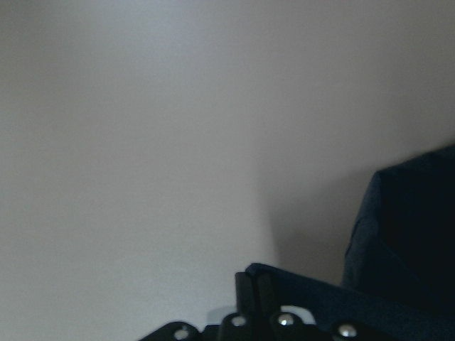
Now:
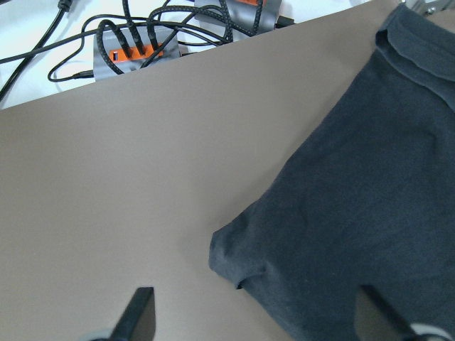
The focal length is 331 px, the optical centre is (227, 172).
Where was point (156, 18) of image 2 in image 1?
out of view
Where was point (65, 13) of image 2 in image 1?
out of view
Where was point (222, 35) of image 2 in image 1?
out of view
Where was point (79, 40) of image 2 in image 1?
out of view
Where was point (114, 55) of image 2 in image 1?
out of view
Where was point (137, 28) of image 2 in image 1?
out of view
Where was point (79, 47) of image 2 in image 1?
out of view
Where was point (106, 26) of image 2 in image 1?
out of view
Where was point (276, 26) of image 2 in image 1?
out of view
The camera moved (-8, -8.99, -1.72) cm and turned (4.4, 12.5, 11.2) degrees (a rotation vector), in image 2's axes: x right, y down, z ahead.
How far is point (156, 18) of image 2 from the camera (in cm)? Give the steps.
Same point in image 1: out of view, so can't triangulate
Depth by eye ≈ 38.0 cm
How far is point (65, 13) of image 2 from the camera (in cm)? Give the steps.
Same point in image 1: out of view, so can't triangulate
Depth by eye ≈ 41.2 cm
